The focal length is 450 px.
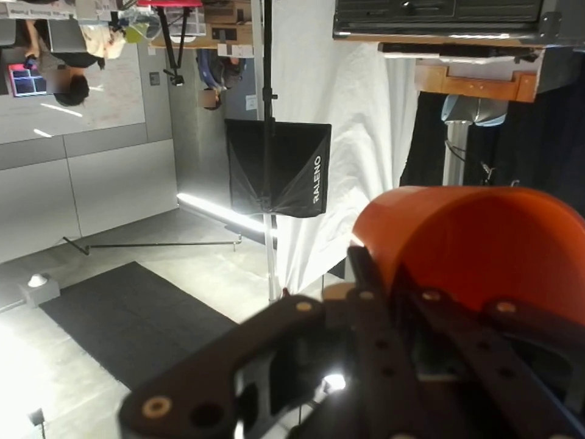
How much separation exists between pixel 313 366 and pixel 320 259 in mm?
2240

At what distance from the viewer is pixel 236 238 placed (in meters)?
5.343

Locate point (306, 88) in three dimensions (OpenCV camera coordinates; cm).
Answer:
(5.4, -51.5, 176.4)

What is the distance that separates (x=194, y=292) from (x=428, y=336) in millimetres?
4489

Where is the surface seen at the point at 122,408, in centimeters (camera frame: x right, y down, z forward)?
(-3.2, 3.5, 8.2)

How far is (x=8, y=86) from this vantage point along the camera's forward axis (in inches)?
169.70

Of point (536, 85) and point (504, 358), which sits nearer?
point (504, 358)

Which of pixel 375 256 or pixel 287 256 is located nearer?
pixel 375 256

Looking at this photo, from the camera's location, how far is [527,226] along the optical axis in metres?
0.169

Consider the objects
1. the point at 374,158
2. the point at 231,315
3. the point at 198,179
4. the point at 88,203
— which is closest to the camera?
the point at 374,158

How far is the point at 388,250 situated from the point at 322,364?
45 millimetres

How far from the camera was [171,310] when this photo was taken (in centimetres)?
418.4

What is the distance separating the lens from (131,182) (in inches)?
214.09

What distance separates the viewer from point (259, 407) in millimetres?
104

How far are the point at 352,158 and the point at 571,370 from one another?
210.4 centimetres

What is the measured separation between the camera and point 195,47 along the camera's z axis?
268.1cm

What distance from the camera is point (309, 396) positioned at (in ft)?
0.398
